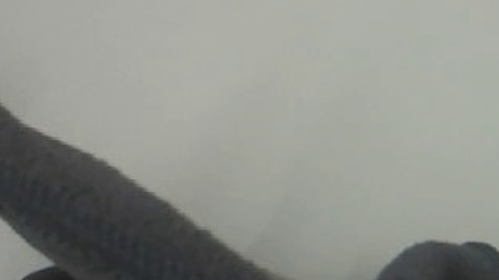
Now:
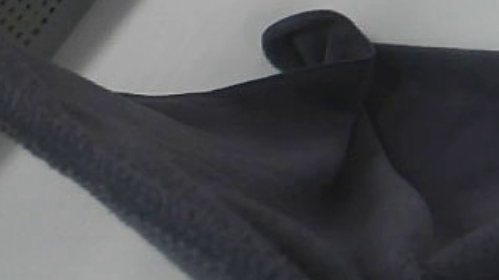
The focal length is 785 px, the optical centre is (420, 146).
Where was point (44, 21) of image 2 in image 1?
out of view
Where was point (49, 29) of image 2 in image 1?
out of view
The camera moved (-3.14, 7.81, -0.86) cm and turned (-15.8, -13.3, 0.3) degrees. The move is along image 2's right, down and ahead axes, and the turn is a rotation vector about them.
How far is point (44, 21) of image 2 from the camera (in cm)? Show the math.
In image 1: out of view, so can't triangulate
Depth ≈ 57.2 cm
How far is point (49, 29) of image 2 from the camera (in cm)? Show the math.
In image 1: out of view, so can't triangulate
Depth ≈ 58.2 cm
